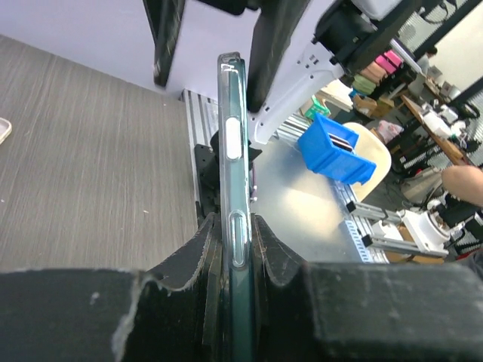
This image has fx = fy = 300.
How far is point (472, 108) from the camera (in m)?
3.58
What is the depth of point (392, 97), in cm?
443.1
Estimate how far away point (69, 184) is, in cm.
45.5
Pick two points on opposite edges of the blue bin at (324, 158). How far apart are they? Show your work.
Real size ≈ 25.0 cm
Edges: (302, 135), (373, 172)
Apparent size = √((373 − 302)² + (172 − 135)²) = 80 px
